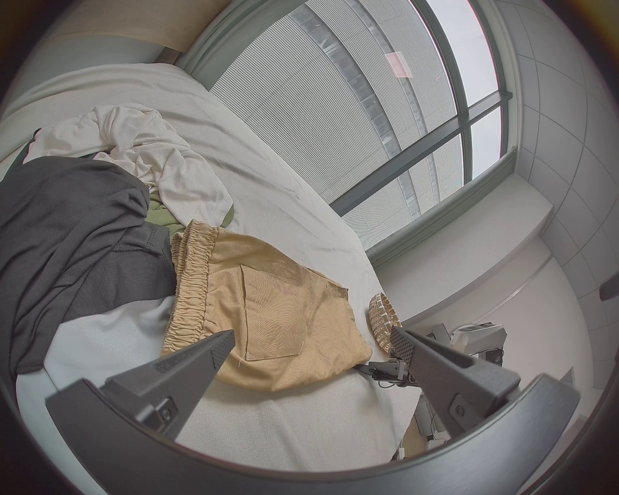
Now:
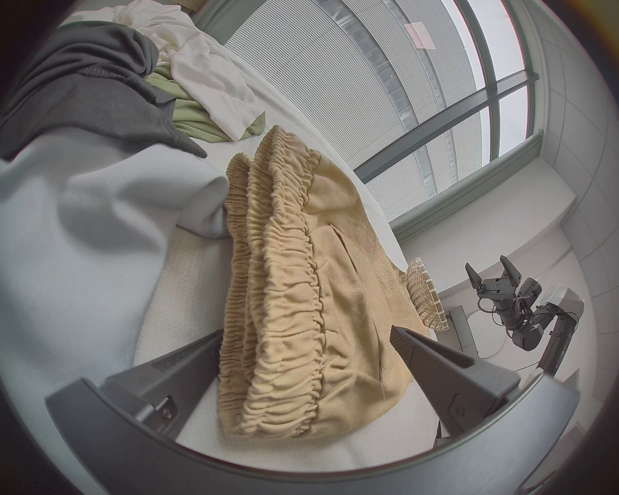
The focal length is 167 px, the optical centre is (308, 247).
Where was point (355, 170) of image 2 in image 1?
[337, 199]
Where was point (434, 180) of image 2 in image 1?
[416, 200]
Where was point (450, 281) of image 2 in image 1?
[432, 300]
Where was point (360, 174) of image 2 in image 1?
[344, 202]
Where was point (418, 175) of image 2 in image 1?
[401, 196]
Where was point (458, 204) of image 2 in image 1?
[441, 224]
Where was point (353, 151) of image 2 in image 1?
[337, 178]
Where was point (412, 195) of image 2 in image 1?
[395, 217]
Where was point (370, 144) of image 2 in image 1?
[353, 172]
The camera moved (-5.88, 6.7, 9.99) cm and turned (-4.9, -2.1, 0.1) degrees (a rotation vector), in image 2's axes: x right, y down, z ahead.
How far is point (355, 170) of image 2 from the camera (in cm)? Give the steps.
In image 1: (337, 199)
Lens distortion: too large to triangulate
Depth ≈ 134.2 cm
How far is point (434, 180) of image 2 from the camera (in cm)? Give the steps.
In image 1: (416, 200)
Lens distortion: too large to triangulate
Depth ≈ 134.8 cm
